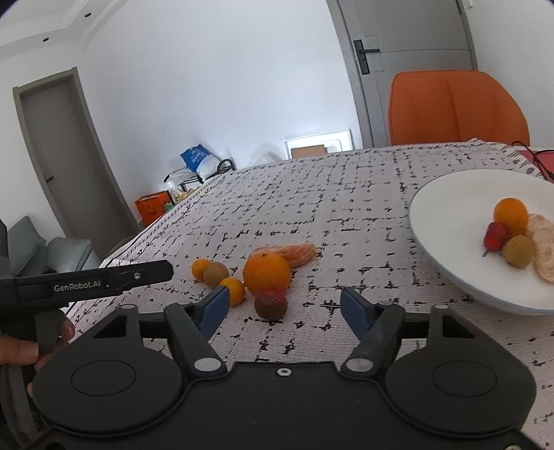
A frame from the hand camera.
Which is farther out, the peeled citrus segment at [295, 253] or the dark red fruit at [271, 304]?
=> the peeled citrus segment
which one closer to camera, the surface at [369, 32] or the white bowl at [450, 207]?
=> the white bowl at [450, 207]
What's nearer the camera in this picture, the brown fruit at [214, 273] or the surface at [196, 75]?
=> the brown fruit at [214, 273]
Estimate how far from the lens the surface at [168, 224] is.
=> approx. 429 mm
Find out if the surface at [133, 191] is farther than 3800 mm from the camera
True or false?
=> false
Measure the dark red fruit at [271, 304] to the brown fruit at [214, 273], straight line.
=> approx. 79 mm
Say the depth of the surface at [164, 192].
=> approx. 2181 mm
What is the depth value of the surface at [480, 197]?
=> approx. 215 mm
